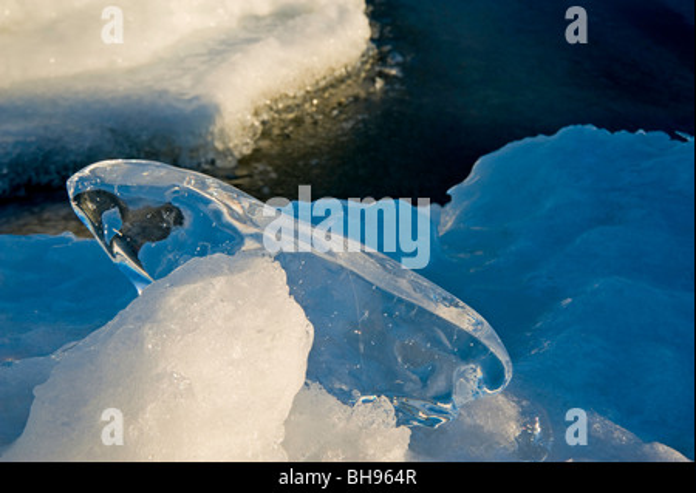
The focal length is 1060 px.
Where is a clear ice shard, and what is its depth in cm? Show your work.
Position in the image: (328, 288)
Endpoints: (78, 173), (504, 387)
Apparent size = sqrt((504 - 78)^2 + (387 - 173)^2) = 477 px
True size: about 28.0 cm
Depth = focal length * true size / apparent size = 1060 * 28.0 / 477 = 62.2 cm
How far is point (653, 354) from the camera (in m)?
0.720
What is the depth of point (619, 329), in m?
0.731
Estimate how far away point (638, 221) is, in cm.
83.0
